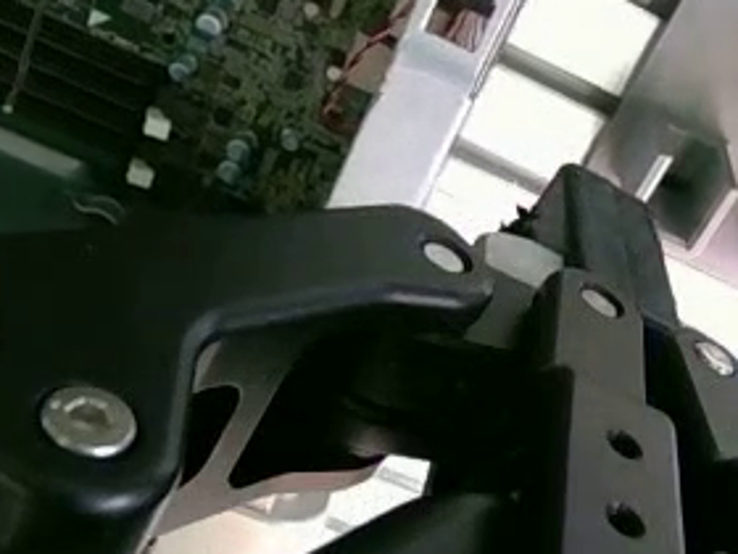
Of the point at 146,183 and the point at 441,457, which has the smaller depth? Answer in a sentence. The point at 441,457 is in front.
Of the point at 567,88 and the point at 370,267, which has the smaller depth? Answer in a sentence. The point at 370,267 is in front.
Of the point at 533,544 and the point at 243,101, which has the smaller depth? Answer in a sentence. The point at 533,544 is in front.
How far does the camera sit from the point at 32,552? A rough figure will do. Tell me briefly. About 7 cm from the camera.
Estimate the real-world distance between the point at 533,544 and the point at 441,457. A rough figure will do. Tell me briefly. Estimated: 3 cm.
